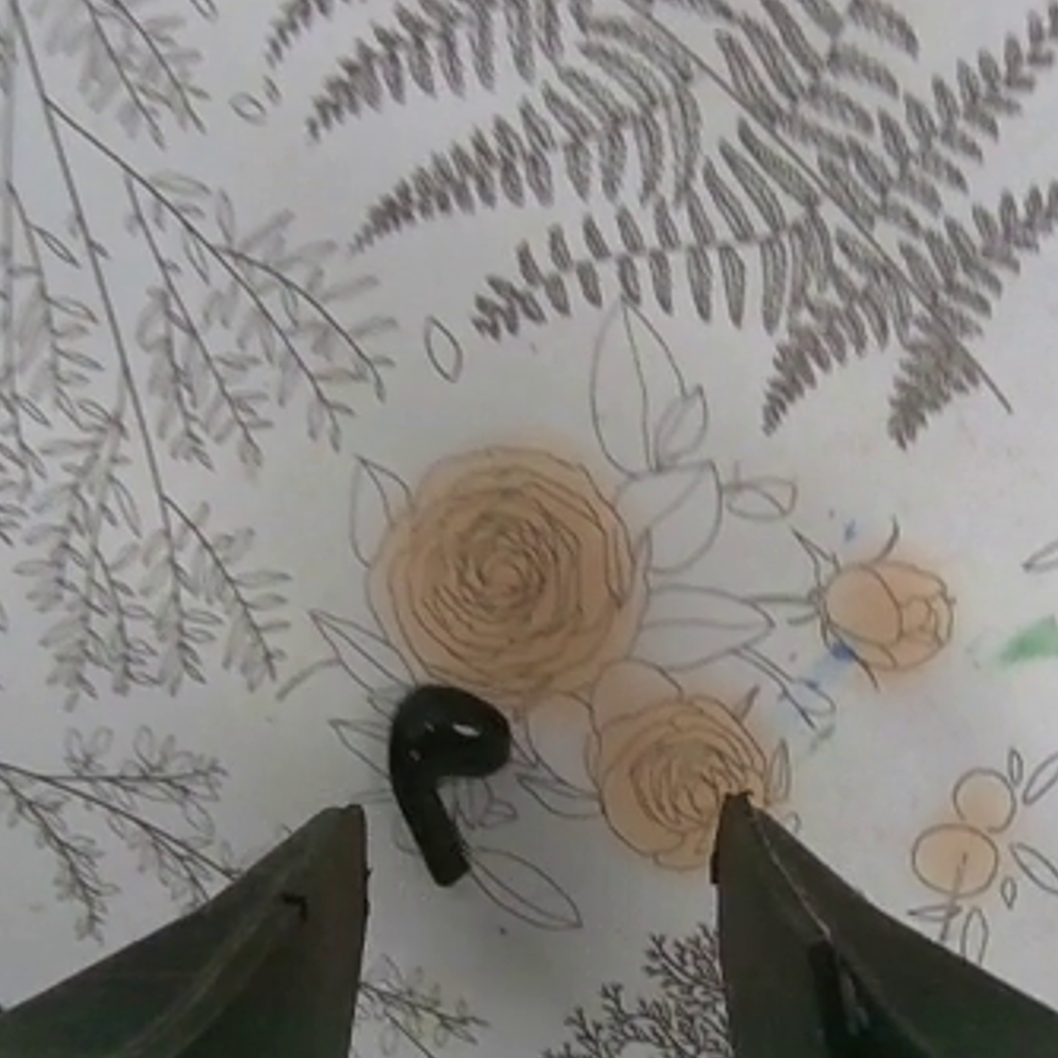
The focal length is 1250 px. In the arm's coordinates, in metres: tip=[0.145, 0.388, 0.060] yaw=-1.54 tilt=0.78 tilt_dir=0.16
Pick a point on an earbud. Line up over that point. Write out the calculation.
Earbud: at (448, 733)
Spot straight below the gripper: (580, 772)
Gap right in the picture ≈ -0.021 m
Gap up in the picture ≈ 0.007 m
Picture right, in the arm's axes = (cos(yaw), sin(yaw)) = (cos(-1.54), sin(-1.54)) = (0.031, -1.000)
Picture up, in the arm's axes = (-sin(yaw), cos(yaw)) = (1.000, 0.031)
Move = gap right · picture right + gap up · picture up = -0.021 · (0.031, -1.000) + 0.007 · (1.000, 0.031) = (0.006, 0.021) m
Goal = tip + move = (0.145, 0.388) + (0.006, 0.021) = (0.151, 0.409) m
Length of the move = √(0.006² + 0.021²) = 0.022 m
Lined up to begin with (within 0.02 m)? 0.022 ≥ 0.02, so no
